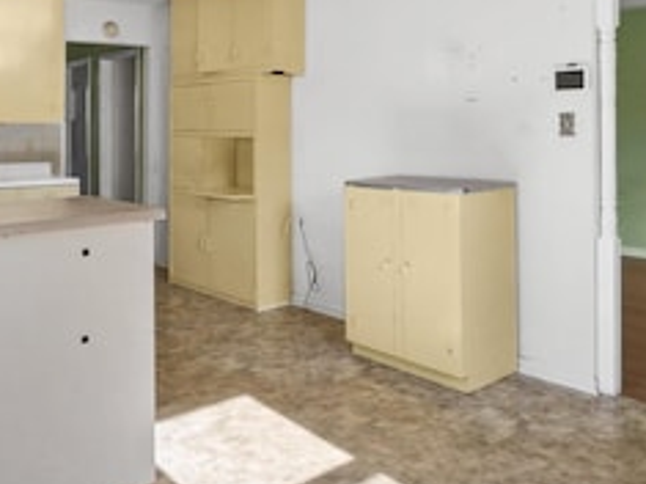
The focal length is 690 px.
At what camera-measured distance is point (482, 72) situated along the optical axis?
4.02 m

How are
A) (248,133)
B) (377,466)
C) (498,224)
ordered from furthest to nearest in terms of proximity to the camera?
1. (248,133)
2. (498,224)
3. (377,466)

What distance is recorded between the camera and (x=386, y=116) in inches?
184

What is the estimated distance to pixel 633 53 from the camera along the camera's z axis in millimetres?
6993

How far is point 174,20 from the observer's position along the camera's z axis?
566cm

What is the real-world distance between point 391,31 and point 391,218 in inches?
55.8

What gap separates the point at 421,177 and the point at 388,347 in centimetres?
106

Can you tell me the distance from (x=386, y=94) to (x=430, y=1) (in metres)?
0.71

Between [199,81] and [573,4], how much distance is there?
314 cm

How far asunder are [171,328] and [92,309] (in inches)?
96.2

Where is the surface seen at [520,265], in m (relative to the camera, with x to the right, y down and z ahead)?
(1.13, 0.09, 4.02)

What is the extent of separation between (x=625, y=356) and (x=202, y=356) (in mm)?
2554

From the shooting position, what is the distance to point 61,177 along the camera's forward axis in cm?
595

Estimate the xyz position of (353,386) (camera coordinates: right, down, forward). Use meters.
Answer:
(0.16, 0.71, 3.85)

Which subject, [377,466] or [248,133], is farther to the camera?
[248,133]

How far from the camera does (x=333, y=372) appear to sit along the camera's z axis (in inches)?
159

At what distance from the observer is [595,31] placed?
3.44 metres

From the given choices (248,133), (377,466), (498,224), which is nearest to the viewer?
(377,466)

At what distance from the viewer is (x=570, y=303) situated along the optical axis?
3.80 m

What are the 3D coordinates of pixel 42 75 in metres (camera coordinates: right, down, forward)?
(-2.32, -1.42, 5.55)

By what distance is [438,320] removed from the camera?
3.77 metres
